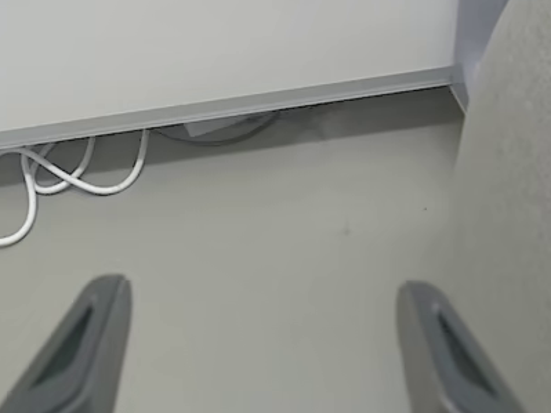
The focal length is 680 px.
What margin of depth does the point at (x=307, y=84) have over the point at (x=362, y=307)? -> 10.2 cm
Of the point at (x=361, y=83) and the point at (x=268, y=379), which is a longer way from the camera? -> The point at (x=361, y=83)
Estimate depth: the point at (x=401, y=270). -> 58.7 cm
Find the depth of the point at (x=229, y=39). -> 62.7 cm
The point at (x=141, y=24) — depth? -> 61.1 cm
If you measured straight from the point at (x=401, y=270) to the point at (x=141, y=24) with a ruler, what would you get? -> 31.5 cm
